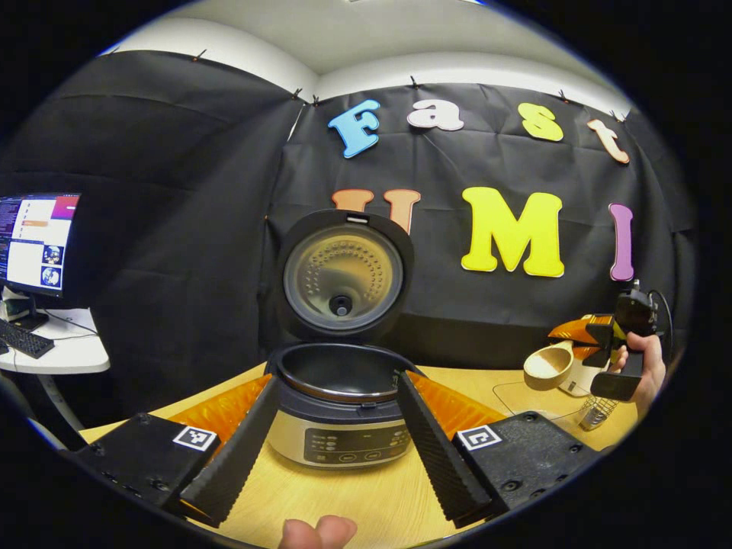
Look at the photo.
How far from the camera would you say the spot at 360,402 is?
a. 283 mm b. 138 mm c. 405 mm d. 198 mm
d. 198 mm
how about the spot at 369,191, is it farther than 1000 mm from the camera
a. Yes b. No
b. No
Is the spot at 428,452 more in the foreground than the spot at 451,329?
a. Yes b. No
a. Yes
